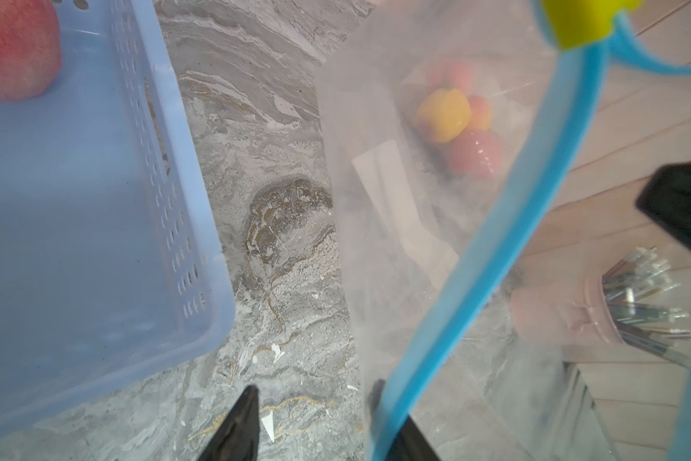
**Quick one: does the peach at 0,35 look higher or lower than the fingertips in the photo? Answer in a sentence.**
In the photo, the peach at 0,35 appears higher than the fingertips.

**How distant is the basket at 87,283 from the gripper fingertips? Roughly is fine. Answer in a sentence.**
Measured at the fingertips, my distance to the basket at 87,283 is 16 centimetres.

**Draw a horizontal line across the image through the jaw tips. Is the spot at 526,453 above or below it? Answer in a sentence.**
In the image, the spot at 526,453 is below the jaw tips.

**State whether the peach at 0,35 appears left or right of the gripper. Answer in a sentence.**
Relative to the end effector, the peach at 0,35 falls on the left.

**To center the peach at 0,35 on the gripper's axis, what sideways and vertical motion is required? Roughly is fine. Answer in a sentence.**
The in-plane displacement from the gripper axis to the peach at 0,35 amounts to 16 centimetres left and 12 centimetres up.

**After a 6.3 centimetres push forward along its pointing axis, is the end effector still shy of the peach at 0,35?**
yes

